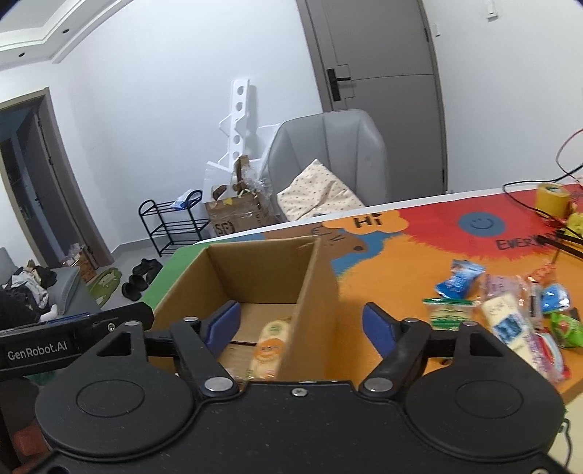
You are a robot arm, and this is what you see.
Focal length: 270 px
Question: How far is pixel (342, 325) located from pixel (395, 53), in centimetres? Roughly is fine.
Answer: 191 centimetres

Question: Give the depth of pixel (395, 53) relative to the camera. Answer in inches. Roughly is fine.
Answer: 58 inches

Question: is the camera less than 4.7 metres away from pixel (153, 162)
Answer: Yes

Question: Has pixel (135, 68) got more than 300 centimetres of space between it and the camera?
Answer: No

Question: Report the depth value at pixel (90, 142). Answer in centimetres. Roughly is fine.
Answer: 193 centimetres

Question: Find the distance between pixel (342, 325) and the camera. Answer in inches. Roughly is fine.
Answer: 12 inches

